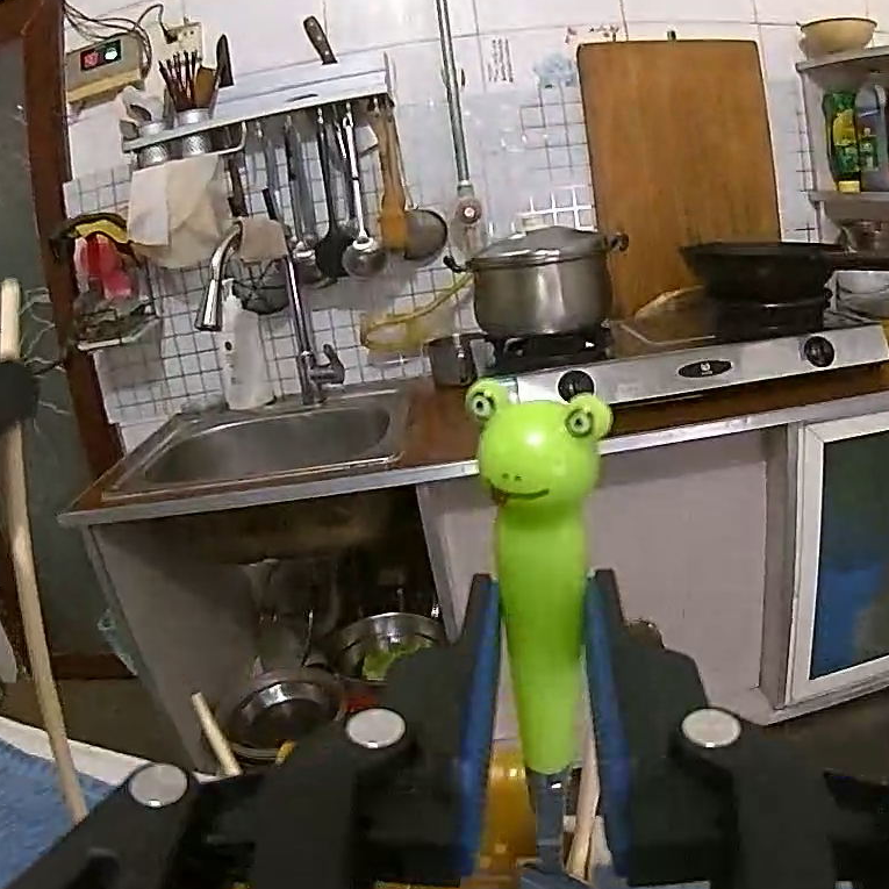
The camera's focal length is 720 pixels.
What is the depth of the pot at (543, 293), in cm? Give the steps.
Physical size ≈ 18.0 cm
Edges: (535, 230), (542, 335)
Size in pixels = sqrt((542 - 535)^2 + (335 - 230)^2) = 105 px
Depth = focal length * physical size / size in pixels = 720 * 18.0 / 105 = 123.4 cm
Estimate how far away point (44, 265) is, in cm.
141.5
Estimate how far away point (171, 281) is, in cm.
145.6
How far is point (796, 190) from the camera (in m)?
1.575
